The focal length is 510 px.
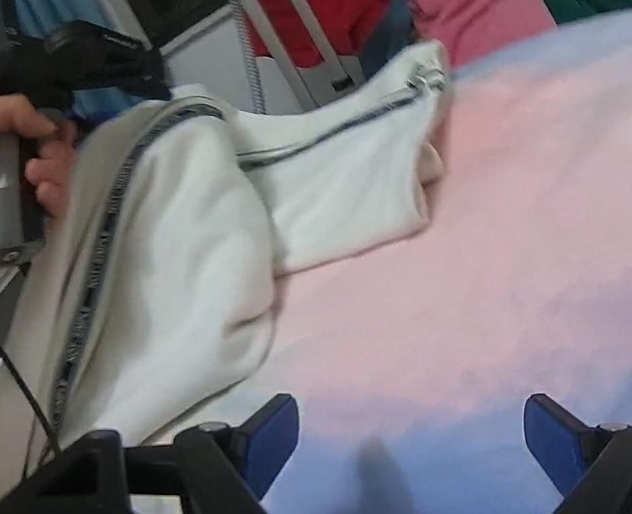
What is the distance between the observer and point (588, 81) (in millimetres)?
328

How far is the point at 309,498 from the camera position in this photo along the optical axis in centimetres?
19.1

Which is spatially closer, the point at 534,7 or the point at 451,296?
the point at 451,296

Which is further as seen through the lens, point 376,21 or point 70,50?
point 376,21

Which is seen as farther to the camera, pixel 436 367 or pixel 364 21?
pixel 364 21

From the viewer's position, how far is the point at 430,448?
18.2 cm

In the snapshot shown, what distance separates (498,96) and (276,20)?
1.035 metres

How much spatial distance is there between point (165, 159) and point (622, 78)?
13.46 inches

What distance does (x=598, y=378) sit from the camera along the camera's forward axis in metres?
0.168

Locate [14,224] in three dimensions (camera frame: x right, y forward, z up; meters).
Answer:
(-0.170, 0.247, 0.020)

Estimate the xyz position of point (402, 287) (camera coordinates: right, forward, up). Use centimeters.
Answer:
(4.4, 25.6, -1.5)

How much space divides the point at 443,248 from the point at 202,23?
5.529ft

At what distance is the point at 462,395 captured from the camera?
0.193 metres

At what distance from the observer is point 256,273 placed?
0.309 metres

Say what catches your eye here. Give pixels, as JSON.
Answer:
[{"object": "white garment", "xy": [178, 243]}]

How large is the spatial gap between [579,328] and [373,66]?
1.319m

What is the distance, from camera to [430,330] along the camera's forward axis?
22.6 centimetres

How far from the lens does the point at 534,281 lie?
0.709 feet
